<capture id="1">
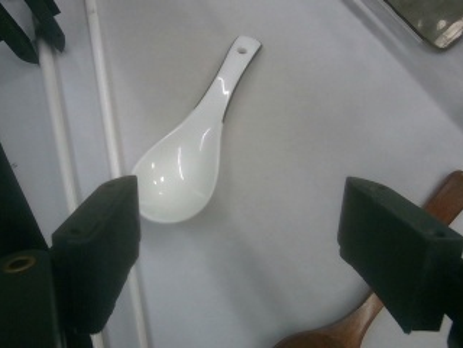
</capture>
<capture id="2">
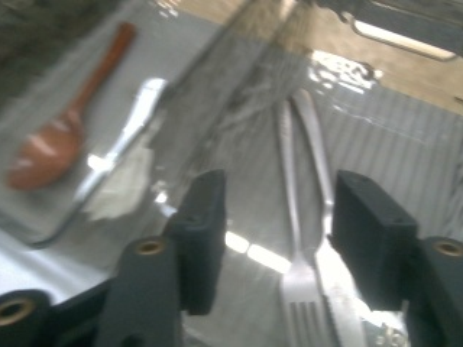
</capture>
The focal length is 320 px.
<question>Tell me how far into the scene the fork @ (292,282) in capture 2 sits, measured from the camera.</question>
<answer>~19.6 centimeters.</answer>
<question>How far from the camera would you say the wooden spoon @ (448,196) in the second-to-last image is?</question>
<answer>~17.8 centimeters.</answer>
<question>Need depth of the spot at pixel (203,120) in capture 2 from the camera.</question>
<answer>~22.7 centimeters.</answer>
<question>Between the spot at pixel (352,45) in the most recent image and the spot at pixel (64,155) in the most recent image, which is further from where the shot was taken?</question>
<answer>The spot at pixel (352,45) in the most recent image.</answer>
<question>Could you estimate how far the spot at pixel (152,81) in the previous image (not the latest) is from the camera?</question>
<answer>~19.4 centimeters.</answer>
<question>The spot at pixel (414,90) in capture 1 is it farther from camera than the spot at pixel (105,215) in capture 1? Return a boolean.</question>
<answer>True</answer>
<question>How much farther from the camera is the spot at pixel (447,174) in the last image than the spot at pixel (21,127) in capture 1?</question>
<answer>4.6 centimeters.</answer>
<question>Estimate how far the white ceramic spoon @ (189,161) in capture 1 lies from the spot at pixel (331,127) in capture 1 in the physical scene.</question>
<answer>~9.0 centimeters.</answer>
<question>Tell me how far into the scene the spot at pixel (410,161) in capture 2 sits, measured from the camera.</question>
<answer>~23.1 centimeters.</answer>
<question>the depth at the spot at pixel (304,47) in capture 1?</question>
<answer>~21.0 centimeters.</answer>
